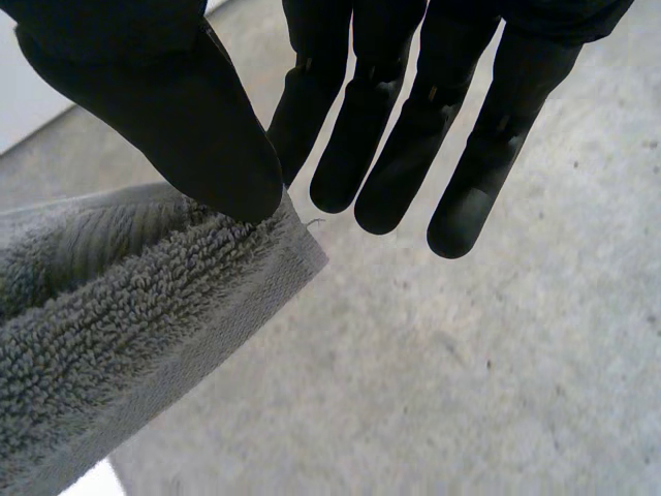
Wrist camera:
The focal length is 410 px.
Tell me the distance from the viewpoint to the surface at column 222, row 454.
25.9in
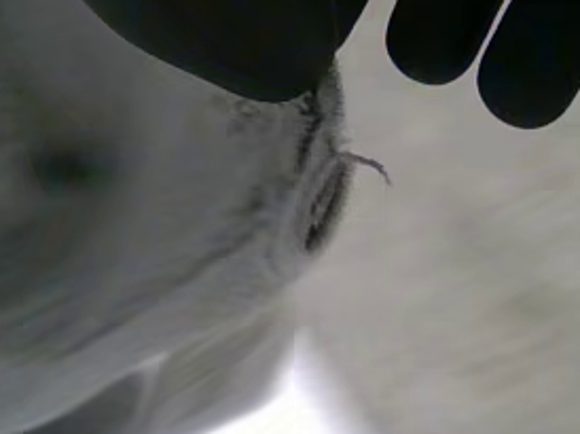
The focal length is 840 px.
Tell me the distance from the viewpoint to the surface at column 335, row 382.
24.6in
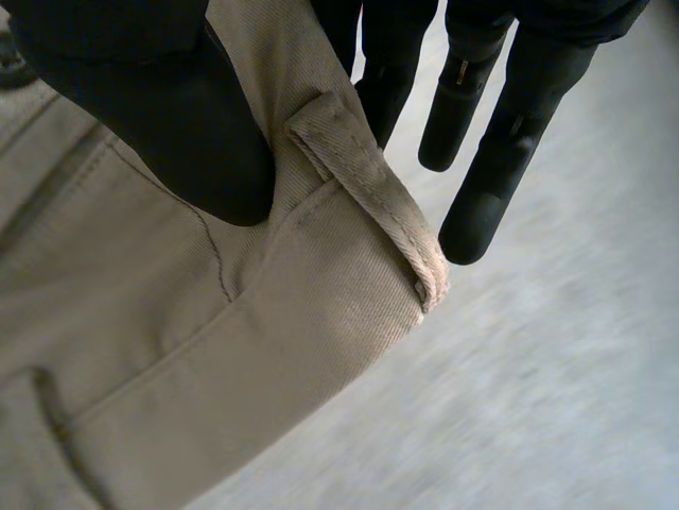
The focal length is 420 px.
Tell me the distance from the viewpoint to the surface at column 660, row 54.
40.3in
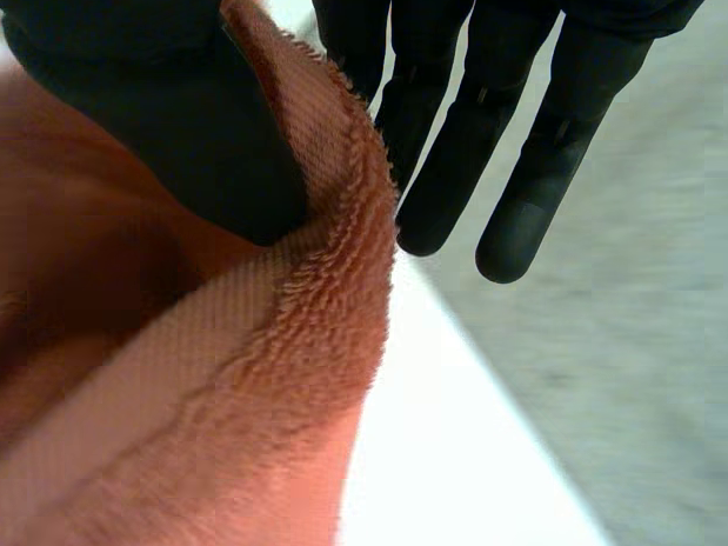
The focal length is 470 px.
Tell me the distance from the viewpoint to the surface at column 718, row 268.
22.0in
